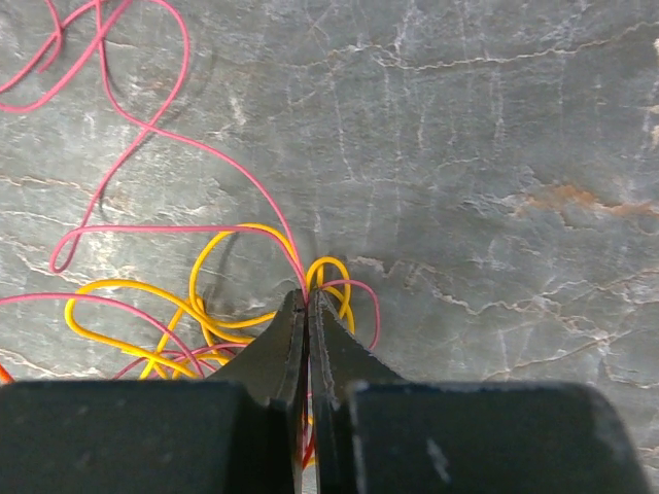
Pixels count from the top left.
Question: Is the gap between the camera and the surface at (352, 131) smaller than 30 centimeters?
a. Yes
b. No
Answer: a.

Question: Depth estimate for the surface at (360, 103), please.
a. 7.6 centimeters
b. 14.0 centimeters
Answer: b.

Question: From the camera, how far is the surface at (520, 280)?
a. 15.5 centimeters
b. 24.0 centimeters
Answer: a.

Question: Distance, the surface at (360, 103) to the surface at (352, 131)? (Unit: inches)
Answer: 0.3 inches

